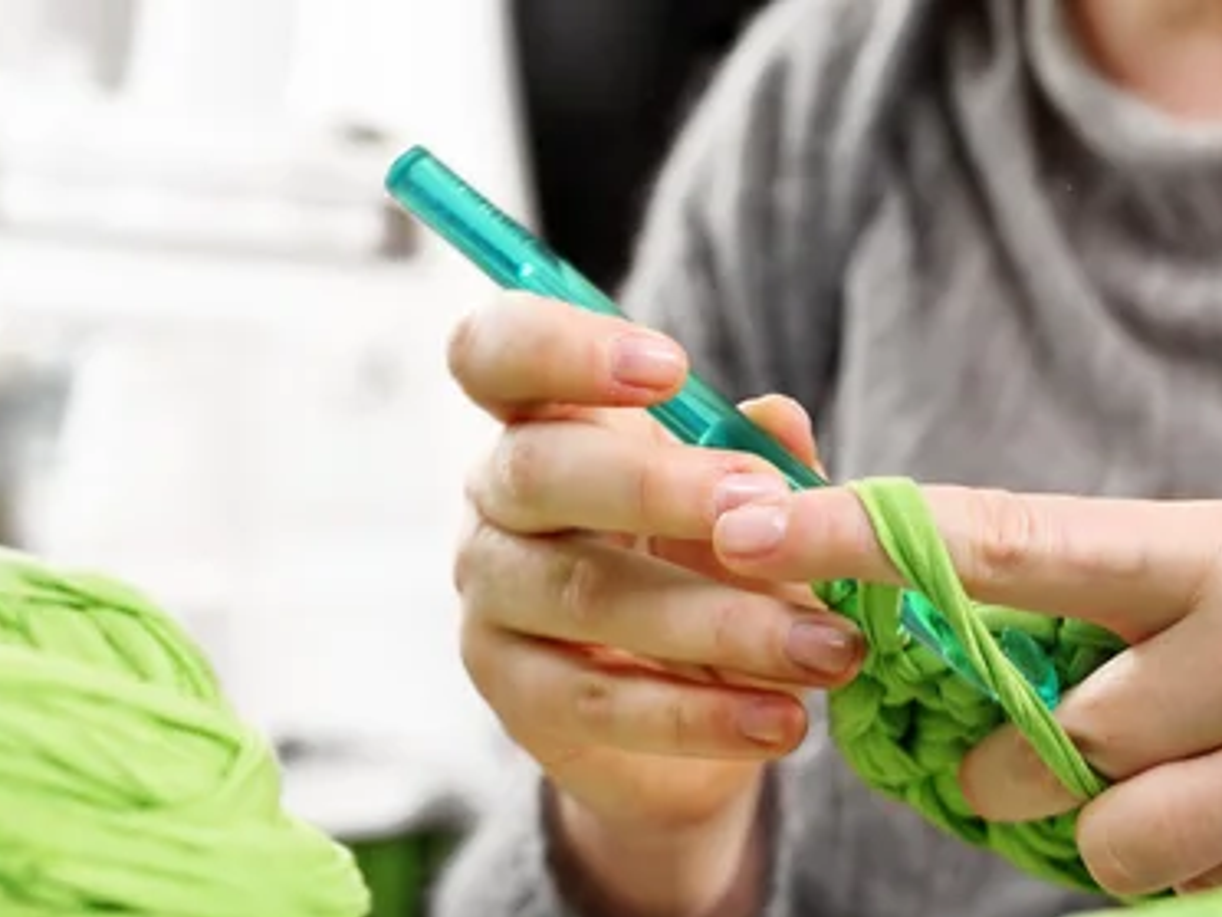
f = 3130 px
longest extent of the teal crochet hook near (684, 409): 140 mm
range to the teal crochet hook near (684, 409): 518 mm
